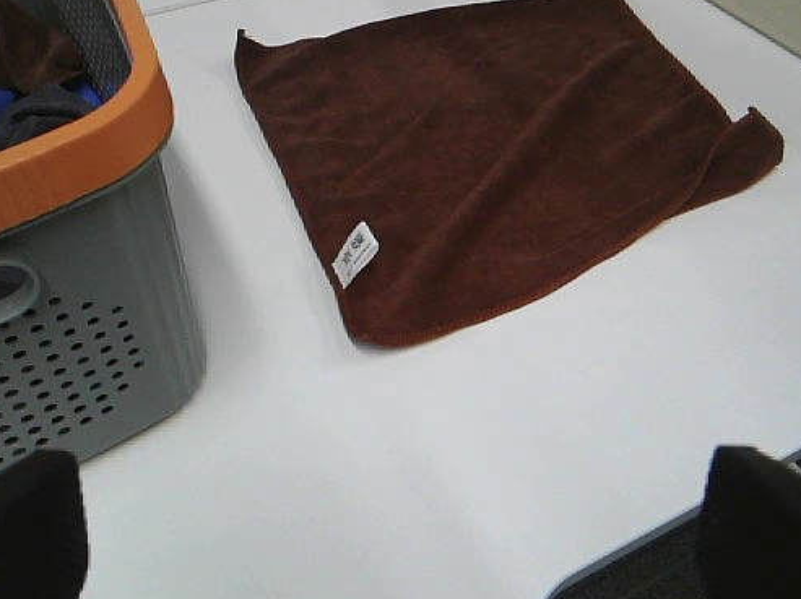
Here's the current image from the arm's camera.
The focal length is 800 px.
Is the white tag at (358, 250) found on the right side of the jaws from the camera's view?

no

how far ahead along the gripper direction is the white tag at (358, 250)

approximately 0.346 meters

